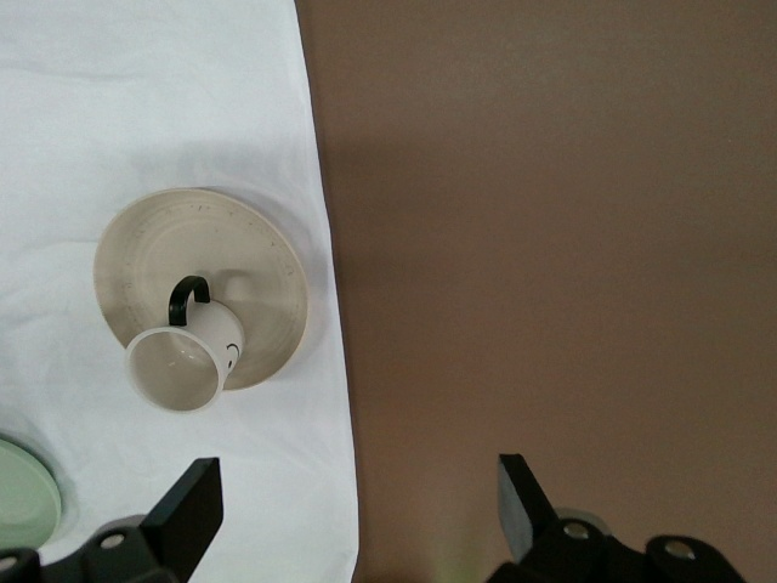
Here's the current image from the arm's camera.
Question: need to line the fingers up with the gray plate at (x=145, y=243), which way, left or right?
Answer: left

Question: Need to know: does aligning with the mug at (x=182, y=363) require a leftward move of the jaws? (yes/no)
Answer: yes

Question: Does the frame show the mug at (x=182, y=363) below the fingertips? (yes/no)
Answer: no

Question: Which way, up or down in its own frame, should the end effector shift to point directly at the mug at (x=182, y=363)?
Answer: down

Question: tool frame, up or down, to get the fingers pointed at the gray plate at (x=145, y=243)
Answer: up

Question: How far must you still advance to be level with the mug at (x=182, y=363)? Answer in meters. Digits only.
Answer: 0.365

